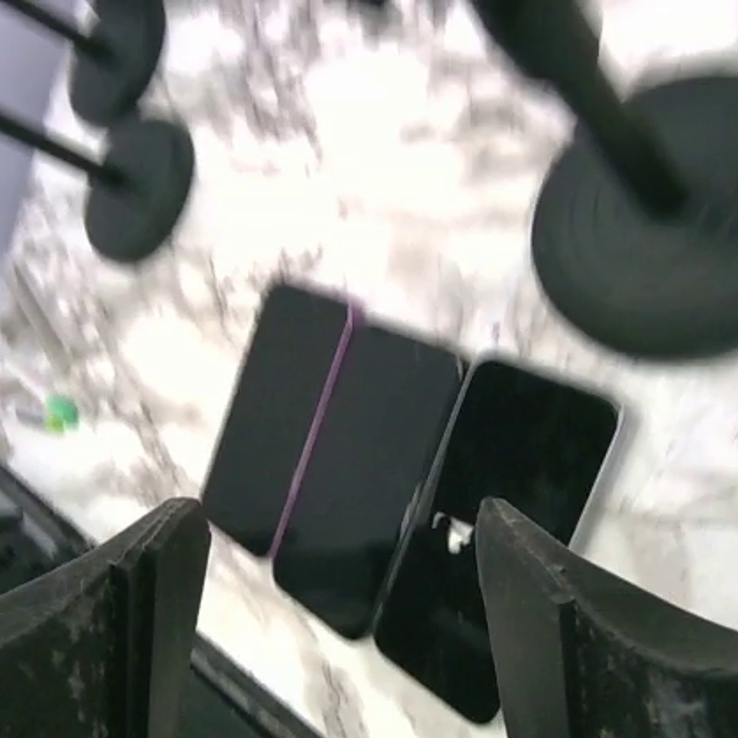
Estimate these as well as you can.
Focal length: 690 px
### The black clamp holder at 694,219 sits on which side of the fingers, left or right? Answer in a sentence.
For the black clamp holder at 694,219, it's right.

### Could you tell me how far to the left or right the dark phone at 397,391 is from the fingers? I need it in m. A rough figure will do. Tell me briefly.
Estimate: 0.02 metres right.

### Tell me whether the jaws would still fall short of the dark phone at 397,391 once pushed 0.078 metres along their axis. True or false?
True

